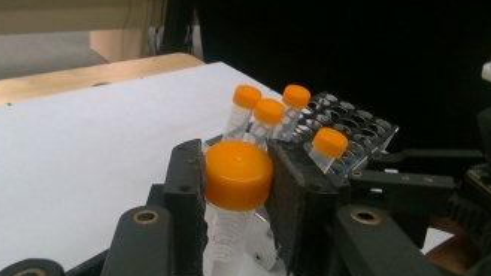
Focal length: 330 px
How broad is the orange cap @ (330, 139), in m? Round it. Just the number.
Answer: 0.02
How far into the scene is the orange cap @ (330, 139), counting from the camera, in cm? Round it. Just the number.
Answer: 21
